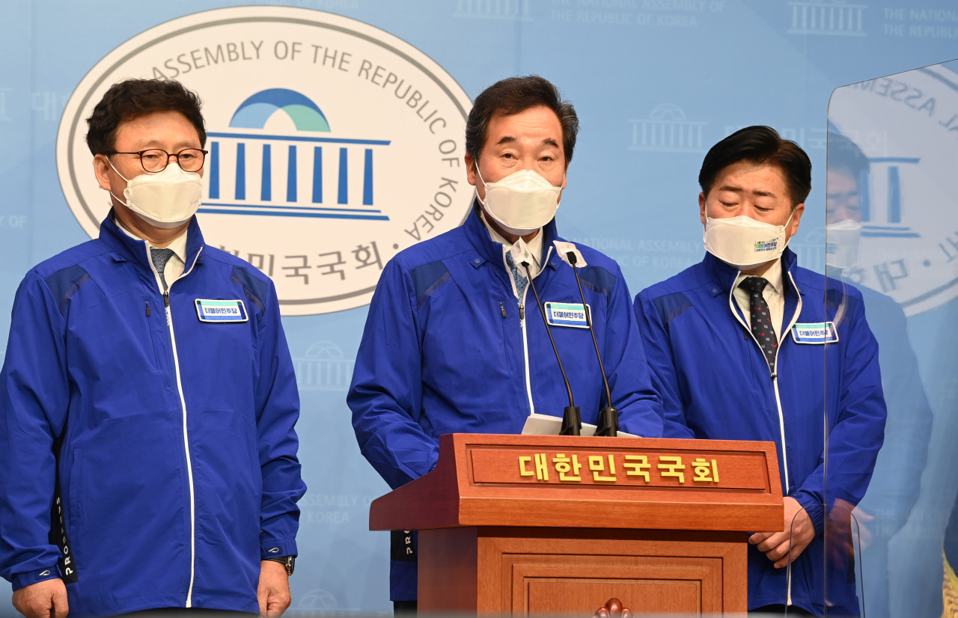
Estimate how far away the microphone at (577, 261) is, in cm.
373.1
